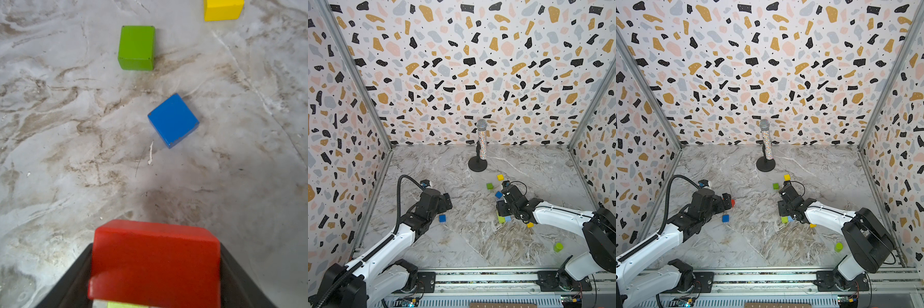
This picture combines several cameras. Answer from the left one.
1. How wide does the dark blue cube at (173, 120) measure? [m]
About 0.030 metres, judging by the image.
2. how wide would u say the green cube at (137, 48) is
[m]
Just about 0.030 metres.
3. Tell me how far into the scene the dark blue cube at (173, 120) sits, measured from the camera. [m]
Estimated at 0.134 metres.
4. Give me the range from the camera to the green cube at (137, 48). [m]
0.146 metres.
